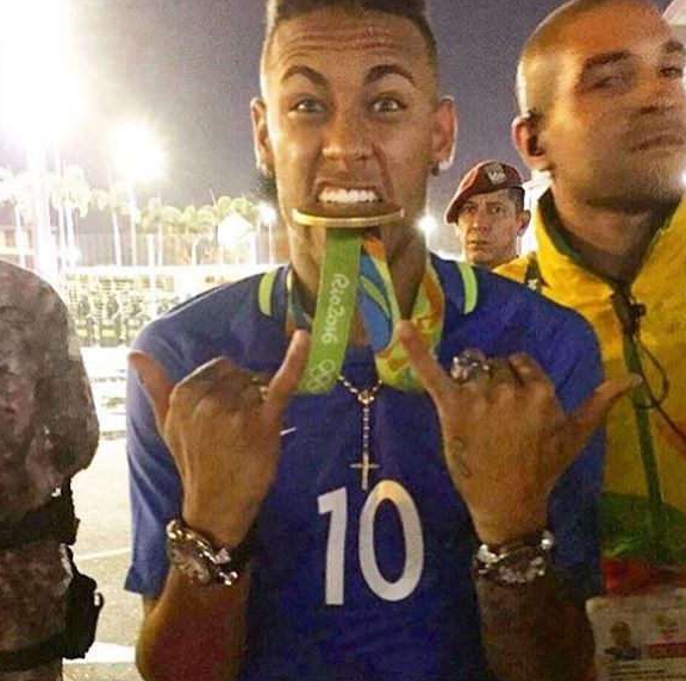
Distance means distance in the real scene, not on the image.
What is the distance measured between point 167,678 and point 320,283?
655 millimetres

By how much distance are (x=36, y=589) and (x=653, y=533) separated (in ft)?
7.62

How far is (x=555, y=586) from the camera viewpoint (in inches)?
54.5

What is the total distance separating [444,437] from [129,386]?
570mm

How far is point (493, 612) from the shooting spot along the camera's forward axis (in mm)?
1386

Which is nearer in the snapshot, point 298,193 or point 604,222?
point 298,193

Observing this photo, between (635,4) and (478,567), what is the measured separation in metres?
1.38

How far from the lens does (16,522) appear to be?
11.0 ft

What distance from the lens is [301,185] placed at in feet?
5.04

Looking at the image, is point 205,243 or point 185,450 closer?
point 185,450

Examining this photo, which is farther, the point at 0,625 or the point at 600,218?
the point at 0,625

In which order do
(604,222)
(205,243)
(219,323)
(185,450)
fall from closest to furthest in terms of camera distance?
(185,450) → (219,323) → (604,222) → (205,243)

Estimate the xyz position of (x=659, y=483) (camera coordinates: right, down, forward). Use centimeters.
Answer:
(63, 29, 186)

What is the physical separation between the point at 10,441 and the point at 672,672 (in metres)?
2.45

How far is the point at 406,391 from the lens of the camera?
153 centimetres

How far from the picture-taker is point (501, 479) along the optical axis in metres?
1.33

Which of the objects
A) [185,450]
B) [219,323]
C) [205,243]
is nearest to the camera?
[185,450]

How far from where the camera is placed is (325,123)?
1545 millimetres

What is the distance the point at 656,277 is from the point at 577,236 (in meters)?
0.26

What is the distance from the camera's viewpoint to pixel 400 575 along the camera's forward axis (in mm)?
1496

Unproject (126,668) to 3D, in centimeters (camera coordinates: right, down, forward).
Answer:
(-113, 171, 489)

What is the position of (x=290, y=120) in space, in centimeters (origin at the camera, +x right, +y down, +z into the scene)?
(-9, -36, 156)

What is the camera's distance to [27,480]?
342cm
